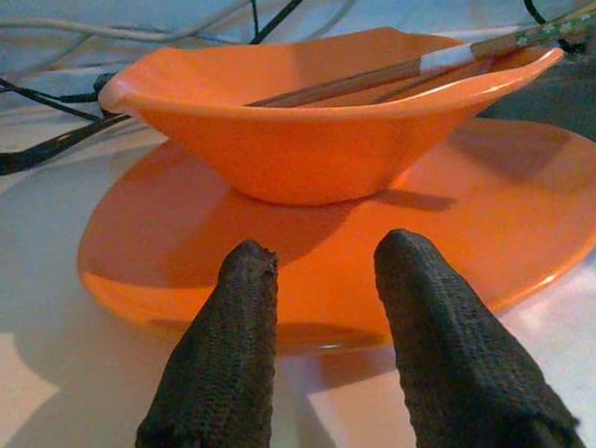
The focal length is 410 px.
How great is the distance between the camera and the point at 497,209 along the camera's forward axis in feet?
0.541

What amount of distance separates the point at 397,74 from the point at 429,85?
0.64 inches

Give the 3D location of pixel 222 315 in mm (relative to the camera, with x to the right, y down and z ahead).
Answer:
(-13, 16, 70)

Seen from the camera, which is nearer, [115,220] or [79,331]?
[79,331]

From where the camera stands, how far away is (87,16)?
385 millimetres

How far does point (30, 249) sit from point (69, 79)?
0.916 ft

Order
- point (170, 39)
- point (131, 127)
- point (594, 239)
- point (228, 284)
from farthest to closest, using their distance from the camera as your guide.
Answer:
1. point (170, 39)
2. point (131, 127)
3. point (594, 239)
4. point (228, 284)

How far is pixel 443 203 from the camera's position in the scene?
177 millimetres

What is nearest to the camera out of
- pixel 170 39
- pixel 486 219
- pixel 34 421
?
pixel 34 421

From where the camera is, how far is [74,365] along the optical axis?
12.7 centimetres

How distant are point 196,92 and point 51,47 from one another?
255 millimetres

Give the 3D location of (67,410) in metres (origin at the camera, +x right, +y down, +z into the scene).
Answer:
(-0.066, 0.053, 0.115)

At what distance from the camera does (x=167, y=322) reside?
0.387ft

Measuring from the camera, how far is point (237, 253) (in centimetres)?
9.1

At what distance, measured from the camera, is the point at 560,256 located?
0.427 feet

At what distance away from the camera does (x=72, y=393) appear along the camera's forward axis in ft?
0.390

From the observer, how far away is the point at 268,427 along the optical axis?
6.7 cm

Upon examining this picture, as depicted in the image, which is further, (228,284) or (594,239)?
(594,239)

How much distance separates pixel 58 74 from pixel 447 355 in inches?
17.88

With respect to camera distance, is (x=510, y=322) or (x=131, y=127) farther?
(x=131, y=127)

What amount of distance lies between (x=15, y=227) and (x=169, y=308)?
0.459ft

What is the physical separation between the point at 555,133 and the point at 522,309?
115mm

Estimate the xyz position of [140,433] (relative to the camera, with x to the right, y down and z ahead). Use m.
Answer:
(-0.022, 0.030, 0.057)
